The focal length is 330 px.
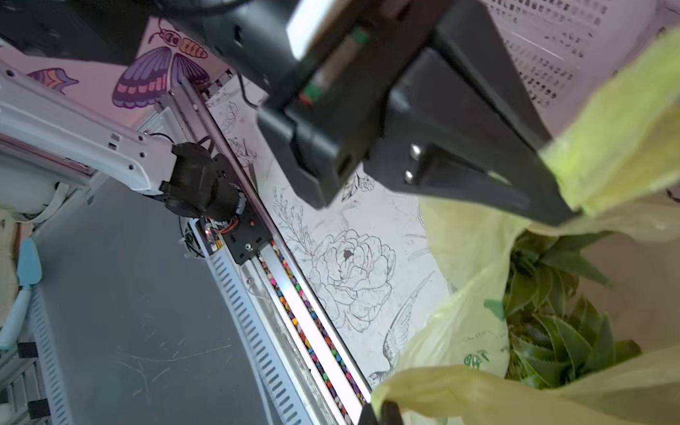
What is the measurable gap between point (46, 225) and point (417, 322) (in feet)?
2.69

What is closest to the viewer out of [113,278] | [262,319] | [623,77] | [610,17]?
[623,77]

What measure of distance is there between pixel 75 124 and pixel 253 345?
332mm

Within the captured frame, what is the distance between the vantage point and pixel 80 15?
0.479 feet

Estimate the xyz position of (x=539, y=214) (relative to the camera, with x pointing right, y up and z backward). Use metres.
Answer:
(0.076, -0.001, -0.116)

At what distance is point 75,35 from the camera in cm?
15.8

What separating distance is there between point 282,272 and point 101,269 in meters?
0.40

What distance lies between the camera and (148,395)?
552 millimetres

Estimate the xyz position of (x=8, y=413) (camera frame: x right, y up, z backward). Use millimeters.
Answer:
(-590, -341, -641)

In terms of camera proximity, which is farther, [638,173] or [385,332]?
[385,332]

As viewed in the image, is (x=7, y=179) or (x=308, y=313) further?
(x=7, y=179)

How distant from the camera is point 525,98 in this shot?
0.10 m

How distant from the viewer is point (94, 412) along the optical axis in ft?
1.92

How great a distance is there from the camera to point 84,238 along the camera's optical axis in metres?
0.72

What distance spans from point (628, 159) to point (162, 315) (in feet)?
2.16

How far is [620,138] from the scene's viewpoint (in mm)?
80

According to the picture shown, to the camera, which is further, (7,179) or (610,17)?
(7,179)

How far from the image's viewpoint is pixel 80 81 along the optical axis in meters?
0.67

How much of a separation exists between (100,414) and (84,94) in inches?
21.11

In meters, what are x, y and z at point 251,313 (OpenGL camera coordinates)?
(-0.136, -0.149, -0.523)

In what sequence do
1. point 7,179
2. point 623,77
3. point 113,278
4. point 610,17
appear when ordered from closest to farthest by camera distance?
point 623,77, point 610,17, point 113,278, point 7,179

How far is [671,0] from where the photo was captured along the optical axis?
0.41 metres

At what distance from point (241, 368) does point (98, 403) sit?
0.28m
